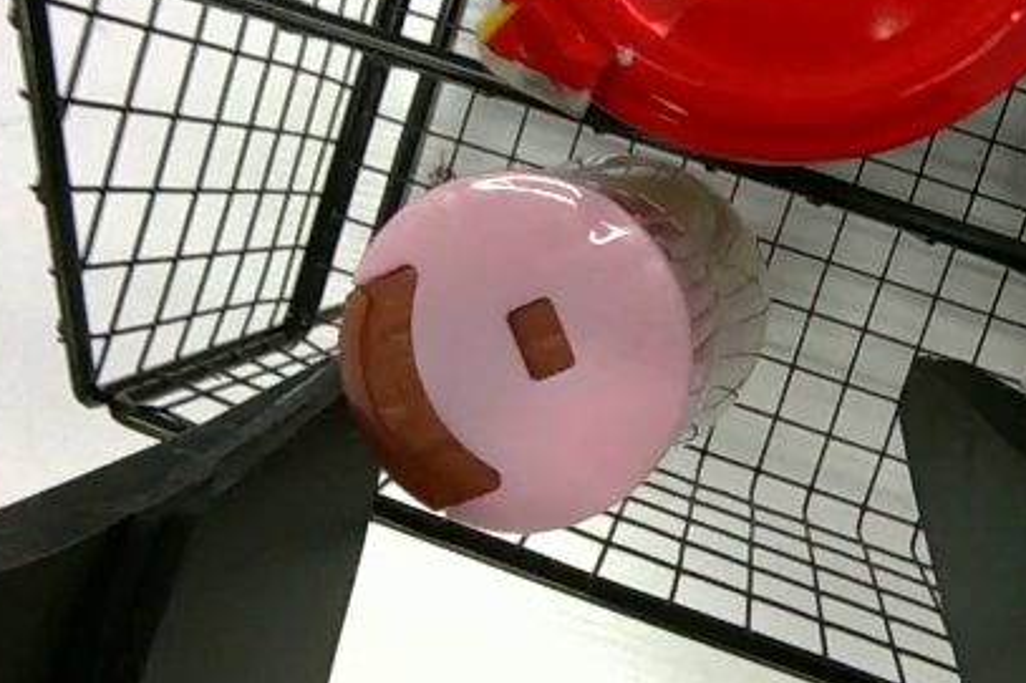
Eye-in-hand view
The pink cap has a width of 4.1 cm.
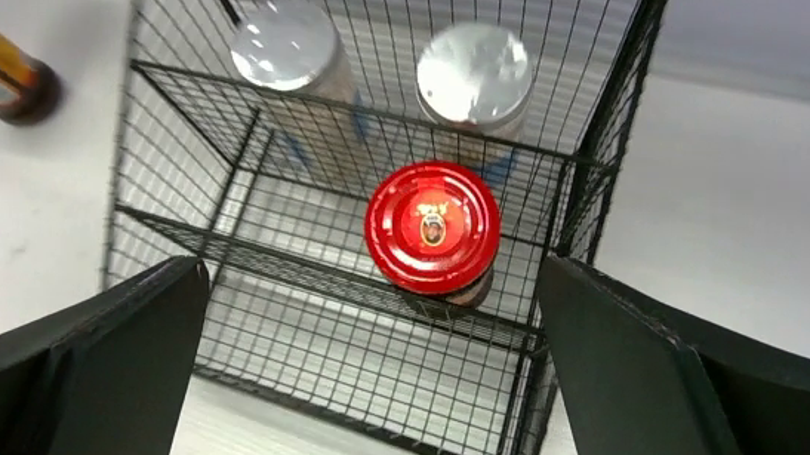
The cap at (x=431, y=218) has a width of 6.4 cm.
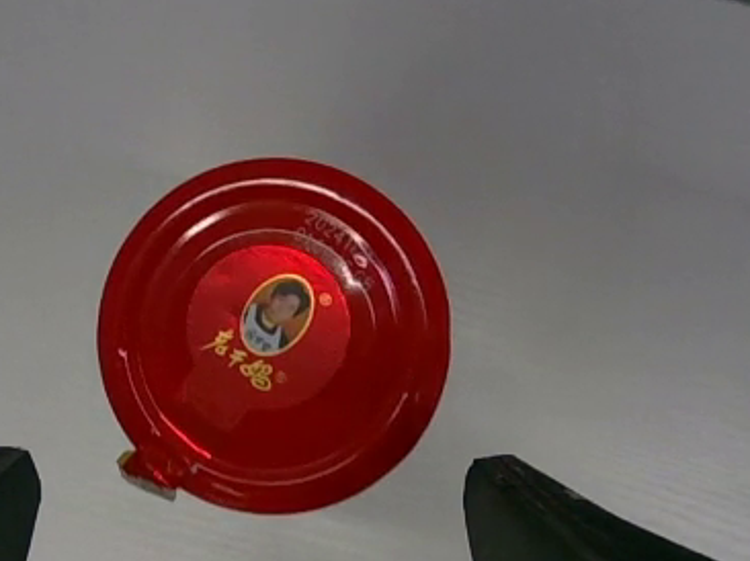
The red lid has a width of 6.5 cm.
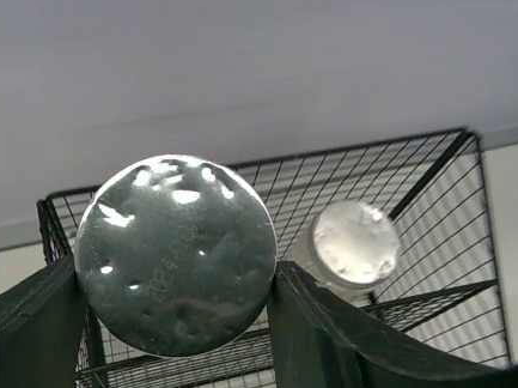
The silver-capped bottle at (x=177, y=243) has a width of 5.7 cm.
